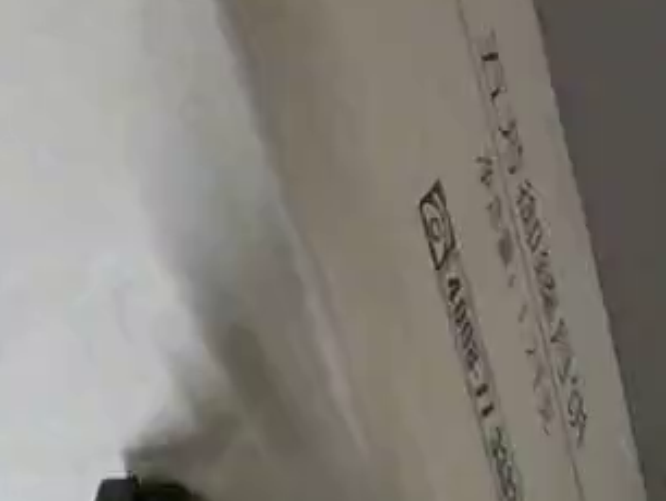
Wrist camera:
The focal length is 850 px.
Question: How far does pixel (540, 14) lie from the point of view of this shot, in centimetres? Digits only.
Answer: 28.6

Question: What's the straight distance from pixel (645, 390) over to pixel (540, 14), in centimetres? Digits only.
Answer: 14.2

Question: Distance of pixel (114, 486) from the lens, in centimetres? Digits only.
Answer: 14.3

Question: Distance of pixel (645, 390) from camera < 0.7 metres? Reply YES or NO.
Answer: YES.

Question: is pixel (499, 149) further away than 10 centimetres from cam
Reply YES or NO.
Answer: YES.

